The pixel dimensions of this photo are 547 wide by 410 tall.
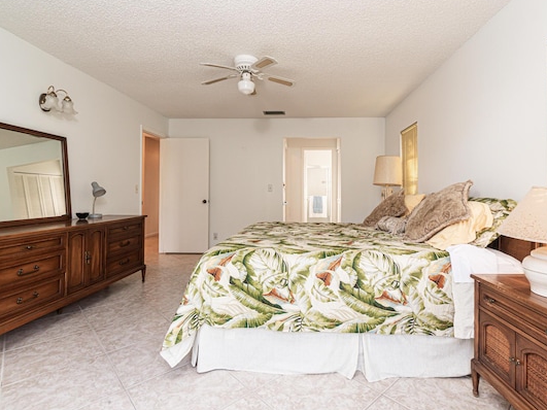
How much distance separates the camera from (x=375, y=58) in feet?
8.26

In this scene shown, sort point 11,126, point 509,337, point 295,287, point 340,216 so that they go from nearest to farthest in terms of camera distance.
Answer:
1. point 509,337
2. point 295,287
3. point 11,126
4. point 340,216

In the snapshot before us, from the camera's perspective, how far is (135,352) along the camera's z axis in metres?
1.88

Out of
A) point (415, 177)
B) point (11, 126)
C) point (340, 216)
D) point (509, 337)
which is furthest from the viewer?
point (340, 216)

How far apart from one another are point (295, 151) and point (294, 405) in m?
5.81

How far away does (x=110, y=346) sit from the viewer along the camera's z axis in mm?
1964

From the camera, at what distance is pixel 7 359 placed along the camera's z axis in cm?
185

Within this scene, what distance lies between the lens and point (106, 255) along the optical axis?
107 inches

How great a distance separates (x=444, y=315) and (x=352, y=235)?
92cm

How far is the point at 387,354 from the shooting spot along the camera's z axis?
153cm

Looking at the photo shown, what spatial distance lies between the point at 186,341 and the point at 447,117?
9.47 ft

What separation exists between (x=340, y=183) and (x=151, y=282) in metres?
3.22

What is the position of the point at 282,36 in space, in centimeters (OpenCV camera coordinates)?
(9, -142, 224)

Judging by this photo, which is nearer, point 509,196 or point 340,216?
point 509,196

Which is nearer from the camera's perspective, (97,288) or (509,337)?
(509,337)

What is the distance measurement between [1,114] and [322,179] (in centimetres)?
569

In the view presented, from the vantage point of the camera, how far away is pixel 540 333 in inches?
36.8

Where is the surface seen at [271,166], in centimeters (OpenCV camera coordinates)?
(-1, -69, 480)

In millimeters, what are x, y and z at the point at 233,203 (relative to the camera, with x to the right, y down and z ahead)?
(-698, -29, 4900)

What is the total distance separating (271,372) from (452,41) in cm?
294

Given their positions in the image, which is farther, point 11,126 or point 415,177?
point 415,177

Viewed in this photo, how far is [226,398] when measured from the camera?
141 cm

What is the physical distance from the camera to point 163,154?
486 centimetres
